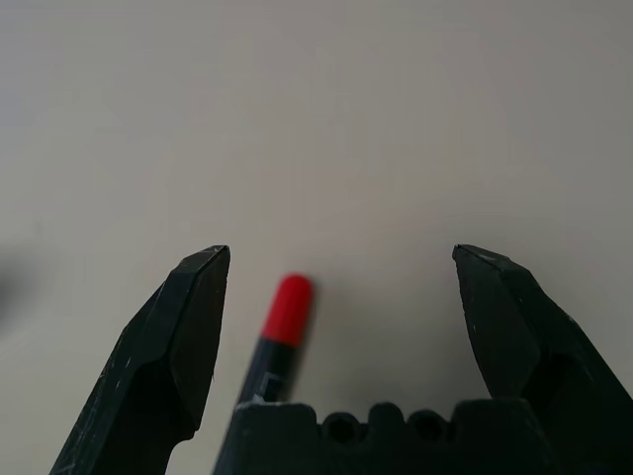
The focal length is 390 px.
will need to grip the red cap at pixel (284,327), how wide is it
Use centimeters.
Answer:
1.7 cm
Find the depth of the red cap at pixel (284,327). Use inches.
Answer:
6.9 in
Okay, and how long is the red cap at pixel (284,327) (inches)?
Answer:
1.3 in
